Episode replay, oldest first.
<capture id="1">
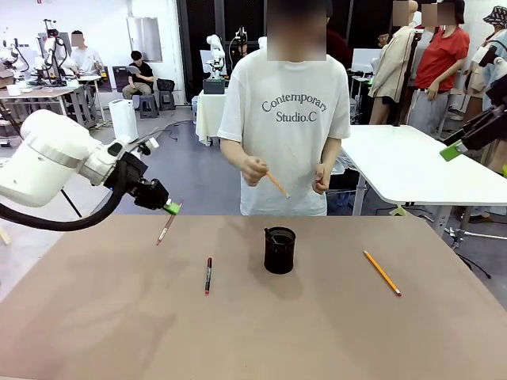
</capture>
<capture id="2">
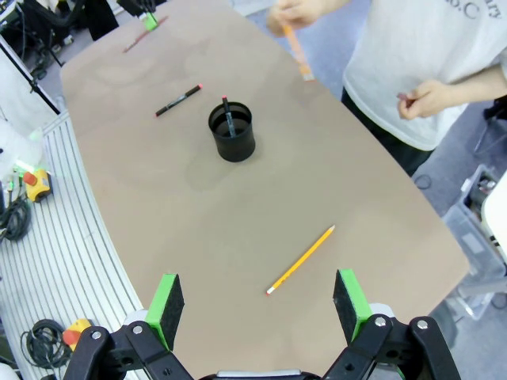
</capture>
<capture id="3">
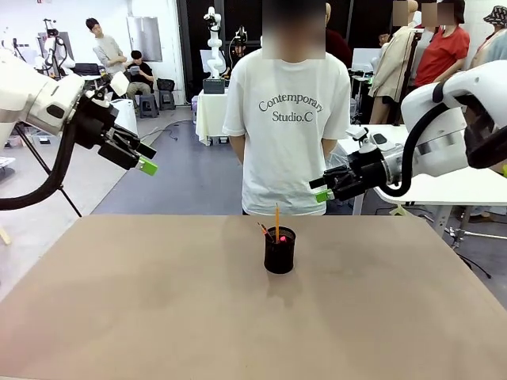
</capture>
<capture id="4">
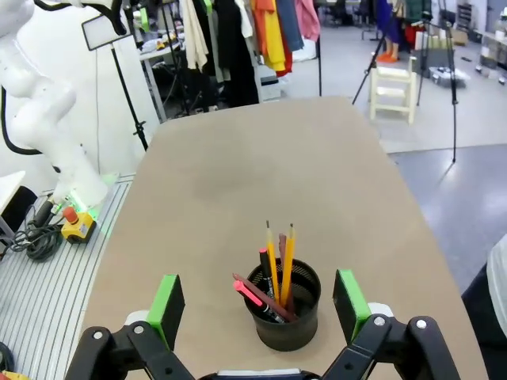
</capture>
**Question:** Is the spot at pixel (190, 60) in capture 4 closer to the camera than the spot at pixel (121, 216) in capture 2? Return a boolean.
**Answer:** false

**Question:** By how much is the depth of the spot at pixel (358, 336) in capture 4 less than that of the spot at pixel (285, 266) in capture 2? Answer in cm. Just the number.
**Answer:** 43.0

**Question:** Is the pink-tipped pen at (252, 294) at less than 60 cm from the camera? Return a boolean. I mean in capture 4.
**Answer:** true

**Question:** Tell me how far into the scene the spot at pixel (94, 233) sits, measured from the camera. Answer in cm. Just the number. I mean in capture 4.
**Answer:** 74.8

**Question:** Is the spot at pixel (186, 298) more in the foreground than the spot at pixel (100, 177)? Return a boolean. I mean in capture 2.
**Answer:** true

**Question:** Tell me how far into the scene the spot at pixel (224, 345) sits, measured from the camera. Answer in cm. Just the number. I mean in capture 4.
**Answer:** 35.1

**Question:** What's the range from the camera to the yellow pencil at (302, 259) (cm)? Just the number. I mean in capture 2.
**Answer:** 51.3

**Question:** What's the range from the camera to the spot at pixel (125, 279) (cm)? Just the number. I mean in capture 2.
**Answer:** 66.5

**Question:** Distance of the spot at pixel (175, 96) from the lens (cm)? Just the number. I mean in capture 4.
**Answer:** 335.7

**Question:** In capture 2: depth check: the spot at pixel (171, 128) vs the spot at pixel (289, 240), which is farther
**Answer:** spot at pixel (171, 128)

